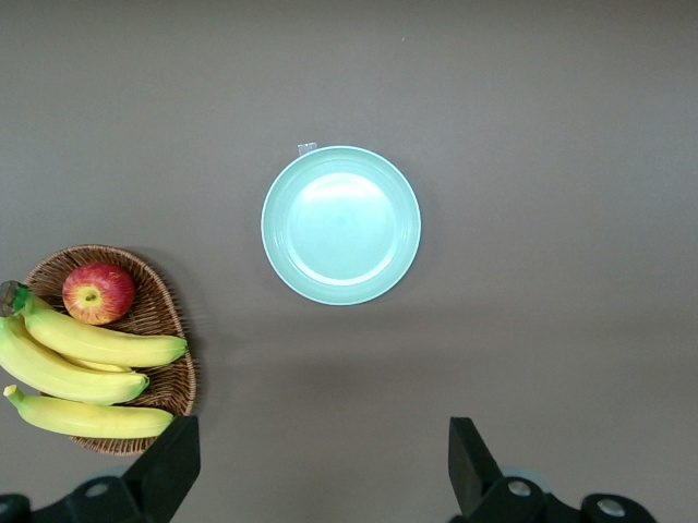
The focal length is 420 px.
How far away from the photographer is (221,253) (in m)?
0.55

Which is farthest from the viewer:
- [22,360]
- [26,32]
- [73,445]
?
[73,445]

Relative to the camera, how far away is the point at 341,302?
0.54 m

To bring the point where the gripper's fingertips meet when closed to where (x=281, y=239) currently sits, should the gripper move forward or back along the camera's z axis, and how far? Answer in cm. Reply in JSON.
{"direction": "forward", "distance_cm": 37.5}

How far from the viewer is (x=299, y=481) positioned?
58.4 centimetres

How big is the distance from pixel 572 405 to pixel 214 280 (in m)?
0.51

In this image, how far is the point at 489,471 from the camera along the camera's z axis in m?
0.11

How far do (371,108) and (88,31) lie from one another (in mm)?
370

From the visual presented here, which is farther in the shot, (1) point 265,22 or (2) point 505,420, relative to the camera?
(2) point 505,420

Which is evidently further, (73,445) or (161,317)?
(73,445)

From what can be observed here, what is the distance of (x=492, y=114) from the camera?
53.0 centimetres

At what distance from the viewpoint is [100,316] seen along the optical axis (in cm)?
50.1

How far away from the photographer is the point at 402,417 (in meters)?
0.57

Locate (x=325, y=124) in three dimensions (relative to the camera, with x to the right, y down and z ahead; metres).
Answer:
(-0.034, -0.180, 0.535)

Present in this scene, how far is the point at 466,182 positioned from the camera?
539 mm

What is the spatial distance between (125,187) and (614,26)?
64.9cm

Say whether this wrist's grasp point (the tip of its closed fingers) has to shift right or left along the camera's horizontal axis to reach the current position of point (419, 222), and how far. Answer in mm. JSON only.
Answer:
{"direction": "right", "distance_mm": 93}

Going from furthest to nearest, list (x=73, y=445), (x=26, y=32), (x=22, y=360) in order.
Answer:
(x=73, y=445) > (x=26, y=32) > (x=22, y=360)

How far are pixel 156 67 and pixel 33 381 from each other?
0.41m

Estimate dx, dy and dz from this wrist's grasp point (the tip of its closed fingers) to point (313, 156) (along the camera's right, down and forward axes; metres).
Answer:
(-0.037, -0.198, 0.356)

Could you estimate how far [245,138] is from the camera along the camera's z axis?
538mm

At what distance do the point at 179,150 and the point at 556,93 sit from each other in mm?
484

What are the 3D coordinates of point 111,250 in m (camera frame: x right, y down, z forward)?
(-0.299, -0.020, 0.522)

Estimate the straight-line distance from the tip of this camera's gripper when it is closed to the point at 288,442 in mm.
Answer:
459

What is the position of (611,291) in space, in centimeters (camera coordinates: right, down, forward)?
(34.0, 3.3, 55.0)

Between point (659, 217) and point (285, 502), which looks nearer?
point (659, 217)

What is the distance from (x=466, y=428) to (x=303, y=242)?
0.43 metres
